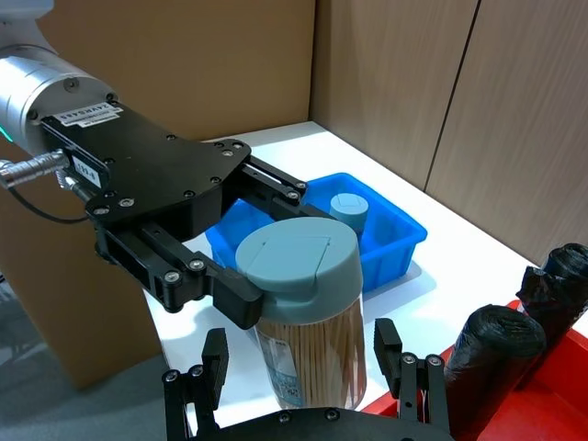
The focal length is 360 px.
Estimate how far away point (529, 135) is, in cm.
47.7
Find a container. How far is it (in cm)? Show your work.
Pixel: (303, 261)
Edges: (259, 321), (361, 308)
Size in the image = √((361 − 259)² + (321 − 308)²) = 103 px
Real size ≈ 4.1 cm
Depth = focal length × real size ÷ size in the image = 360 × 4.1 ÷ 103 = 14.3 cm
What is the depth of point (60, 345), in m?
0.891
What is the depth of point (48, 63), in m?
0.191
